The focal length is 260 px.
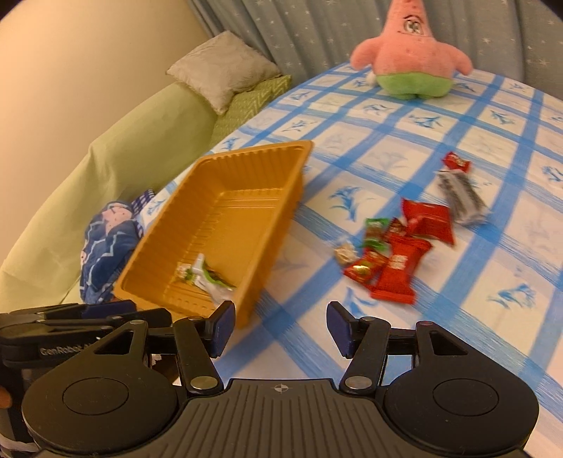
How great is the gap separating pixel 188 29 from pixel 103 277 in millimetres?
1483

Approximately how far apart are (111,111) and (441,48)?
1528 millimetres

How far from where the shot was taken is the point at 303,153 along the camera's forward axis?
31.7 cm

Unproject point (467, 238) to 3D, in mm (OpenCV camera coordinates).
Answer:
(199, -6, 231)

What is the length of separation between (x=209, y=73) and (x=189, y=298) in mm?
1163

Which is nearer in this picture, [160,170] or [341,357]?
[341,357]

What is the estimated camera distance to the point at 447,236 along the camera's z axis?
0.763 ft

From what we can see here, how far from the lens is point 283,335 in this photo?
0.825 feet

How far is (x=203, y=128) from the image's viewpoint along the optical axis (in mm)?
1253

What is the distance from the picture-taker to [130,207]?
1039mm

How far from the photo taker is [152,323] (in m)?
0.194

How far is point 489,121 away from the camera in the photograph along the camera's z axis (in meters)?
0.312

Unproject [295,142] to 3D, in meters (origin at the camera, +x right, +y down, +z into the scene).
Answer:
(0.019, -0.138, 0.341)

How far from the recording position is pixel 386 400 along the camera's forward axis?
0.049 m

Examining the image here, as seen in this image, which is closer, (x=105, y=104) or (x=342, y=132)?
(x=342, y=132)

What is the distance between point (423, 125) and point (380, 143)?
9.0cm

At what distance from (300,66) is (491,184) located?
1.148 metres

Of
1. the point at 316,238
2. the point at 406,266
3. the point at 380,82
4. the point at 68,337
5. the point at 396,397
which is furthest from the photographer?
the point at 380,82

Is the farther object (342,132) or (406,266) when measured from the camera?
(342,132)

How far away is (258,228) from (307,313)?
0.482 ft

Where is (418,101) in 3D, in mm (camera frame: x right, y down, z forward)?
(272, -281, 412)

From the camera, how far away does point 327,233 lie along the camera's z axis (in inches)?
12.22

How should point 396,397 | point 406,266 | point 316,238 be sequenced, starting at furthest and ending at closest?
point 316,238 → point 406,266 → point 396,397
